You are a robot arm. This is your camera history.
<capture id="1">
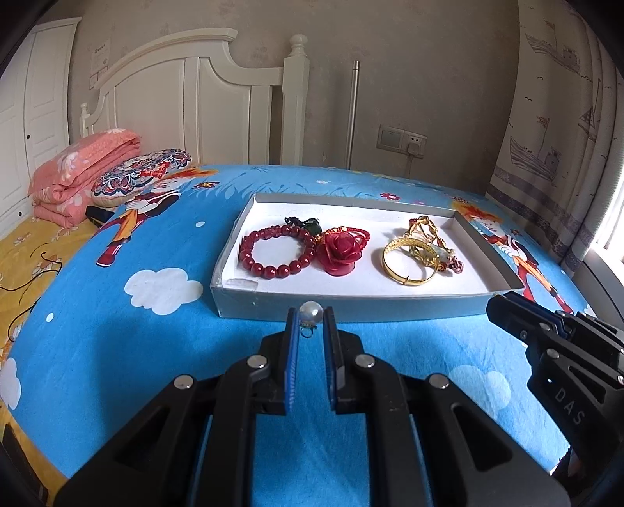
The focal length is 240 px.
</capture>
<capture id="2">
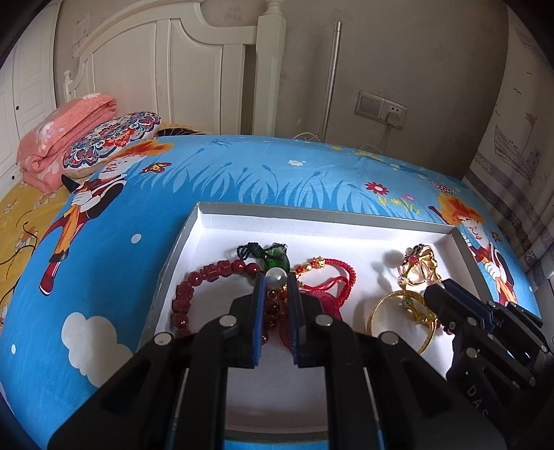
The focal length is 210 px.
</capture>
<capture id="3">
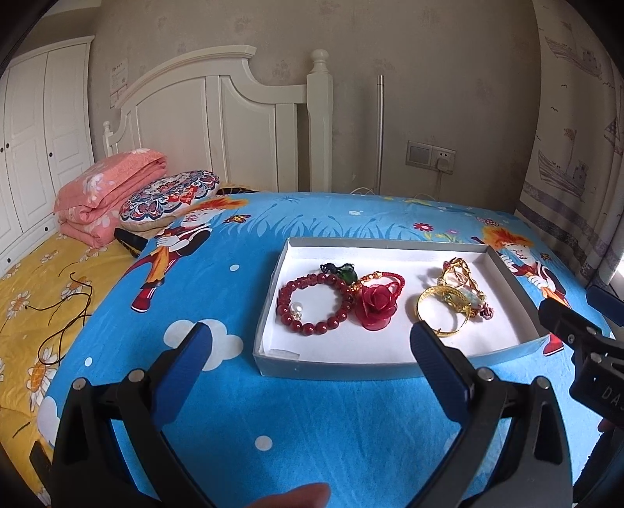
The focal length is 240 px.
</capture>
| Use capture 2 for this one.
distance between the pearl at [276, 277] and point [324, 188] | 18 centimeters |
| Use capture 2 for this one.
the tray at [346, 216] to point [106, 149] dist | 59 centimeters |
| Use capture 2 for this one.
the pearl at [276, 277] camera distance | 12 centimeters |
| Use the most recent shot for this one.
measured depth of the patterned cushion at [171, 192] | 60 centimeters |
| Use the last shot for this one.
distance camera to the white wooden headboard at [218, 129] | 83 centimeters |
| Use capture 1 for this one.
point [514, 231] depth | 37 centimeters |
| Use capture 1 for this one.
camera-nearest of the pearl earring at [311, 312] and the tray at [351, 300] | the pearl earring |
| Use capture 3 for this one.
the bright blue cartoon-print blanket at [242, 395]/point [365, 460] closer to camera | point [365, 460] |
